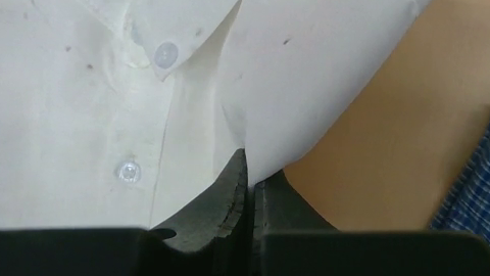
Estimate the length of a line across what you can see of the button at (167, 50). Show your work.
Real size ≈ 1.2 cm
Opposite edges: (160, 66), (172, 42)
Apparent size = √((172 − 160)² + (66 − 42)²) = 27 px
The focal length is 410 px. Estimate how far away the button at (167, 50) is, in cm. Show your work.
Distance from the camera = focal length × real size ÷ apparent size = 410 × 1.2 ÷ 27 = 18.2 cm
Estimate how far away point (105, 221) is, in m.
0.208
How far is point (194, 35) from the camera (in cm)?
17.2
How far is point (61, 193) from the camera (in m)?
0.210
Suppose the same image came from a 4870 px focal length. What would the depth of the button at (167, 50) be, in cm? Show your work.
Distance from the camera = focal length × real size ÷ apparent size = 4870 × 1.2 ÷ 27 = 216.4 cm
